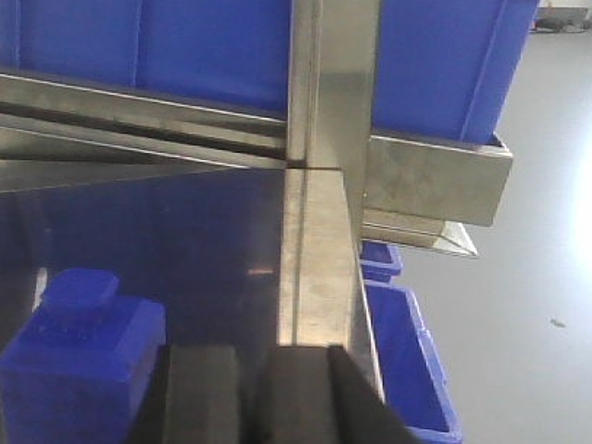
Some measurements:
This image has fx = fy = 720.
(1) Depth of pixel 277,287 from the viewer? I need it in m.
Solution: Somewhere near 0.400 m.
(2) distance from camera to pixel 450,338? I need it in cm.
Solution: Approximately 172.5 cm.
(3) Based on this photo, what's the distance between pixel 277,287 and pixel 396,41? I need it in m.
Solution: Estimated: 0.274 m.
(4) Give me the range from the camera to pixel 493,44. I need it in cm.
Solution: The camera is 58.5 cm from pixel 493,44.
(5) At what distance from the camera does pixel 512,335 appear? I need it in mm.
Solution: It's roughly 1748 mm from the lens.
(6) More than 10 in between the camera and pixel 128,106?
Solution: Yes
